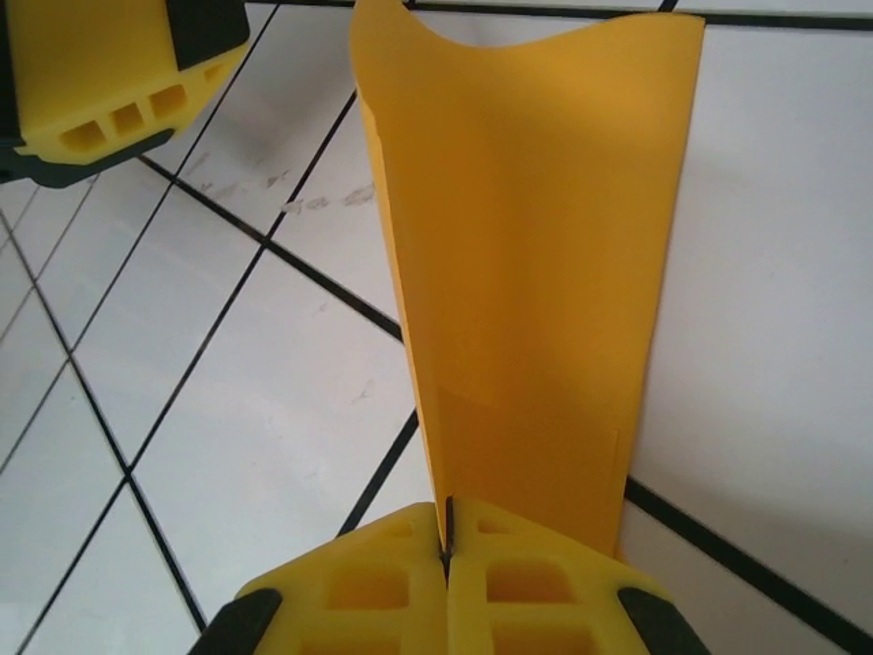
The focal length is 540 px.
How far is it, along the gripper's heading, from the fingertips to the orange-yellow paper sheet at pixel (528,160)? In cm, please.

6.9

Before approaching the orange-yellow paper sheet, how far must I move horizontally and vertically to be lined up? In cm, please. Use signs: + is left and up.

(-2.0, 5.1)

